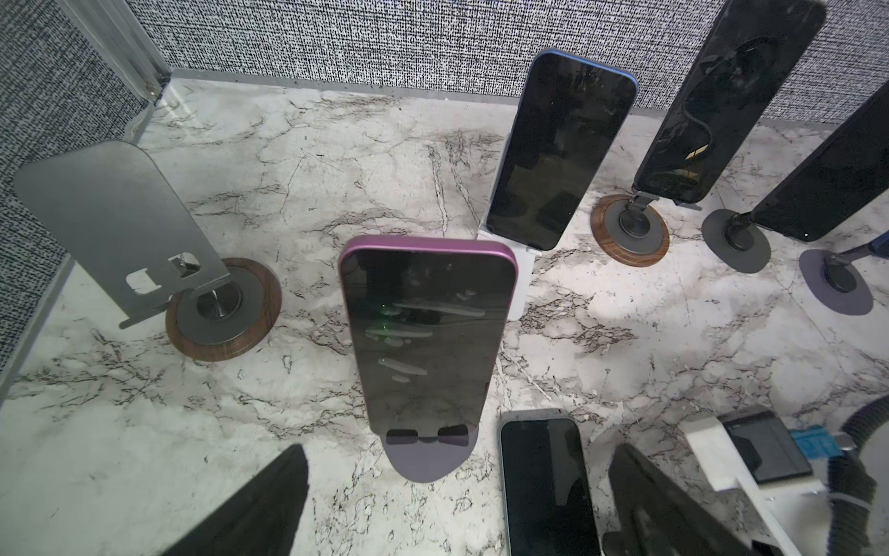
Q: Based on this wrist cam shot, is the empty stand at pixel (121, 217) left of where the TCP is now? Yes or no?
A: yes
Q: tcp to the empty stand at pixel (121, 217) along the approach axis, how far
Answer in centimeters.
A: The axial distance from the jaws to the empty stand at pixel (121, 217) is 13.9cm.
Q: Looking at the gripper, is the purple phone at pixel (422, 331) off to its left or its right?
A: In this image, the purple phone at pixel (422, 331) sits on the gripper's left.
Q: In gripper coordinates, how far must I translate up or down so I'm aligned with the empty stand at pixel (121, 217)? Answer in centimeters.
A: The up/down offset of the empty stand at pixel (121, 217) from the tool axis, in the end effector's frame, is 3.5cm up.
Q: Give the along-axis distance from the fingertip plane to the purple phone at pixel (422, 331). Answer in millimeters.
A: The forward distance from the fingertips along the gripper's pointing direction to the purple phone at pixel (422, 331) is 58mm.
